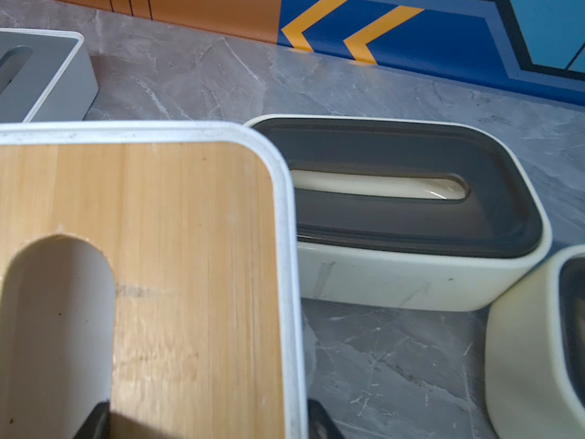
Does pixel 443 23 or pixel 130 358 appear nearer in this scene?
pixel 130 358

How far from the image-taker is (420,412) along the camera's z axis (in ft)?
0.83

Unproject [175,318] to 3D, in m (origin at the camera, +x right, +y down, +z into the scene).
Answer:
(-0.031, 0.024, 0.091)

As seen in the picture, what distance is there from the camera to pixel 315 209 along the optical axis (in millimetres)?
246

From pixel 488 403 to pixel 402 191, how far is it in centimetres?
13.1

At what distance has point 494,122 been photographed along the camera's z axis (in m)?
0.44

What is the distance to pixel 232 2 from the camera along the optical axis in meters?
0.49

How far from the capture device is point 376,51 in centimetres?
50.7

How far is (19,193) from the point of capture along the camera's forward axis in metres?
0.09

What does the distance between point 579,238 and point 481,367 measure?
6.11 inches

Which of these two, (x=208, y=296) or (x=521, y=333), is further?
(x=521, y=333)

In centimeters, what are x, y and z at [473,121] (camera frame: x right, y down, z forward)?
(18.4, -9.8, 43.8)

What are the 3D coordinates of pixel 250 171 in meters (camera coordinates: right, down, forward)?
(-0.013, -0.013, 0.104)

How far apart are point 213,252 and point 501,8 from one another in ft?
1.57

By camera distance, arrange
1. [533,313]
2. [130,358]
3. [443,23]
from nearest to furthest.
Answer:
[130,358] < [533,313] < [443,23]

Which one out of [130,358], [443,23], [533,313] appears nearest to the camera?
[130,358]

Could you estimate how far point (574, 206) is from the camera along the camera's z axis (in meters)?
0.38

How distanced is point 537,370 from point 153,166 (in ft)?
0.71

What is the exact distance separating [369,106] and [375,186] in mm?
186

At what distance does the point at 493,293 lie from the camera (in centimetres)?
26.7

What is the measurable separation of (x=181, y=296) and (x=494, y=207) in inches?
9.24

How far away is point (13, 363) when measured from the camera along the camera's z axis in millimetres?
85

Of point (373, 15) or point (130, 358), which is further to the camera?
point (373, 15)
